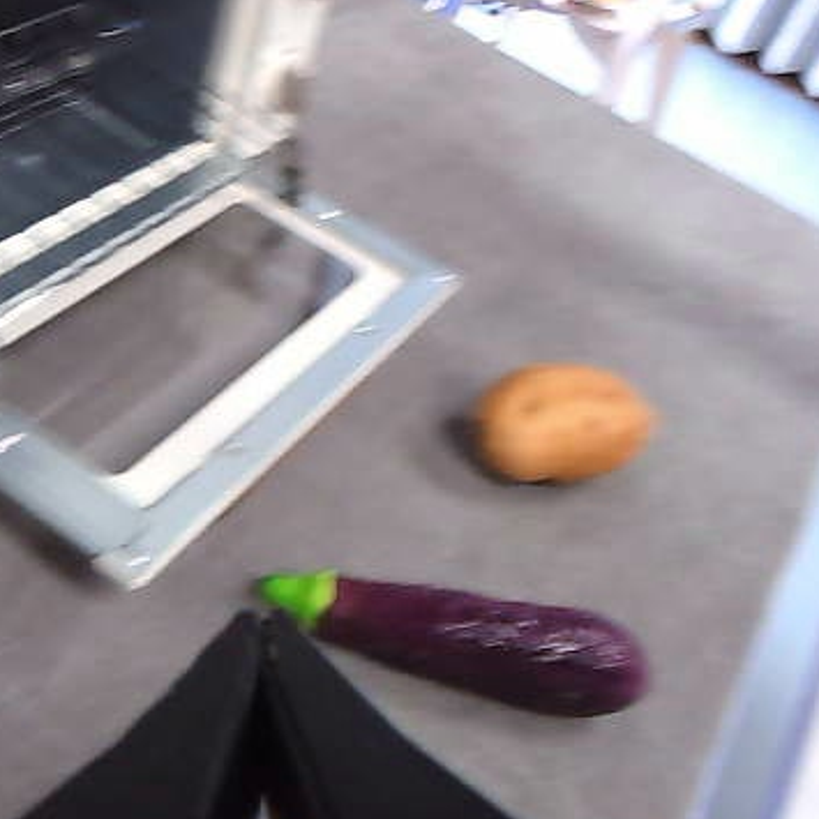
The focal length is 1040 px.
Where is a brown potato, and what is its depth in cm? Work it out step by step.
Pixel: (561, 423)
Edges: (478, 423), (654, 423)
Span in pixels = 654 - 478 = 176 px
Real span ~ 9.3 cm
Depth = focal length * real span / span in pixels = 1040 * 9.3 / 176 = 55.0 cm
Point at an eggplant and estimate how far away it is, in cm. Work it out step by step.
Pixel: (543, 658)
Edges: (445, 682), (459, 590)
Span in pixels = sqrt((459 - 445)**2 + (682 - 590)**2) = 93 px
Real span ~ 4.0 cm
Depth = focal length * real span / span in pixels = 1040 * 4.0 / 93 = 44.7 cm
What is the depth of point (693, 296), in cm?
72.7
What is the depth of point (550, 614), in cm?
45.3
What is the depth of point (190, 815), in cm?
8.3
